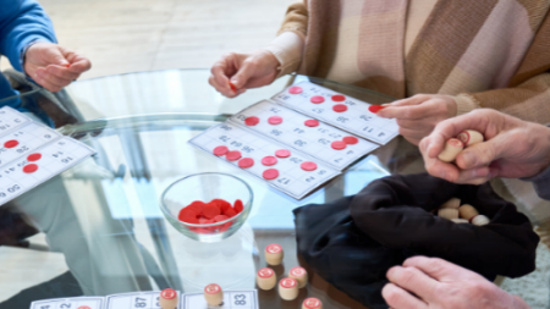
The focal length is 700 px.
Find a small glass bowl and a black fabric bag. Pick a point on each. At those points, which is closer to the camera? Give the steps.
Small glass bowl: pixel (205, 194), depth: about 78.6 cm
Black fabric bag: pixel (410, 232), depth: about 65.5 cm
Comparison: 65.5 < 78.6
Answer: black fabric bag
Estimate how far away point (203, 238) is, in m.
0.747
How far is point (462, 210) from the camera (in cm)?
71.0
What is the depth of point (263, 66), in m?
0.912
